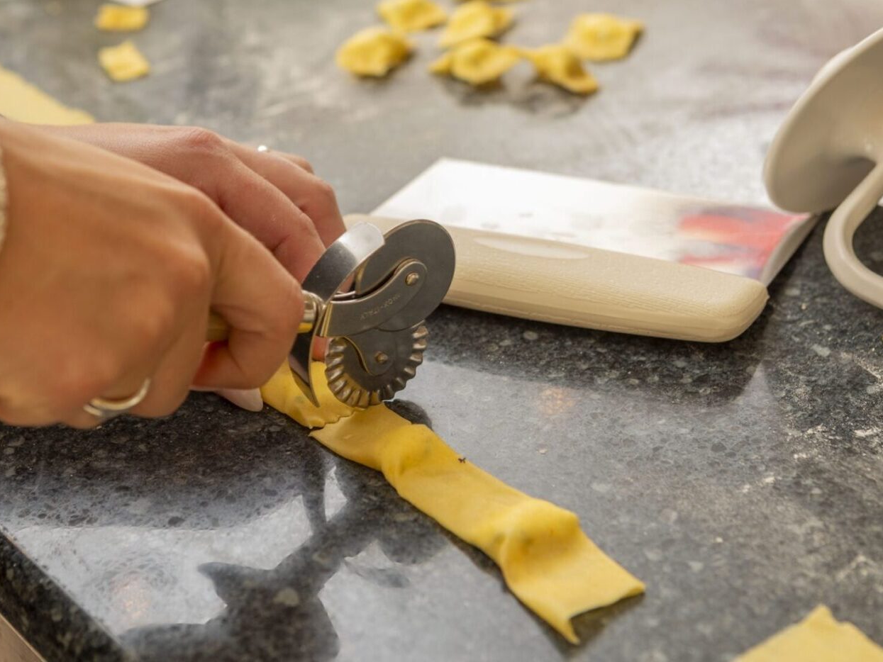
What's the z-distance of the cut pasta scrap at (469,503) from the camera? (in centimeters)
Looks like 48.9 cm.
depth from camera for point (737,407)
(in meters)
Estimated at 0.529 m.
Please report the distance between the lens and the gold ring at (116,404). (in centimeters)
The camera is 45.2 cm from the gold ring at (116,404).
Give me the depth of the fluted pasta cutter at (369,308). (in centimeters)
Around 49.9 cm.
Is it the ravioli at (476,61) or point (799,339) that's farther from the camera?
That would be the ravioli at (476,61).
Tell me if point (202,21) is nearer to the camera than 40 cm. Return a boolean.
False
